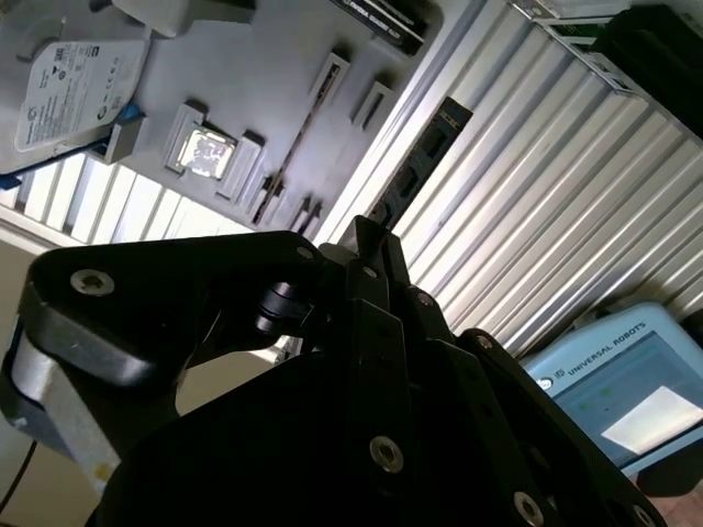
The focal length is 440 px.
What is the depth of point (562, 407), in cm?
42.8
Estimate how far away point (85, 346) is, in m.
0.066
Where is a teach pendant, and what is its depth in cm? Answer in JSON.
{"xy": [627, 384], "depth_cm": 41.7}
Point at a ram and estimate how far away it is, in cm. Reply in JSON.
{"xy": [423, 153], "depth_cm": 14.5}
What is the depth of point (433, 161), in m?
0.143
